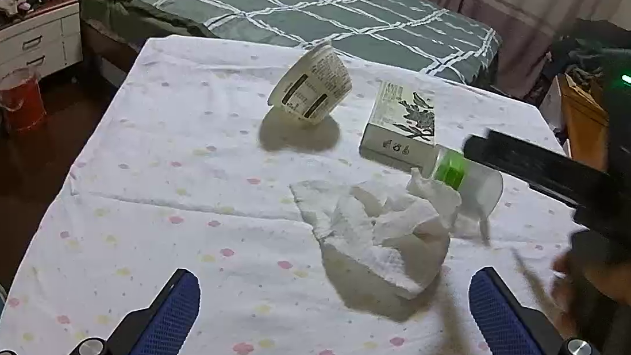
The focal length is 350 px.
If the photo were a map with north at the top, would the paper cup be north of the crumpled tissue?
A: no
B: yes
B
Reading the photo as a north-up map, which of the crumpled tissue or the paper cup would you reach first when walking in from its southern edge?
A: the paper cup
B: the crumpled tissue
B
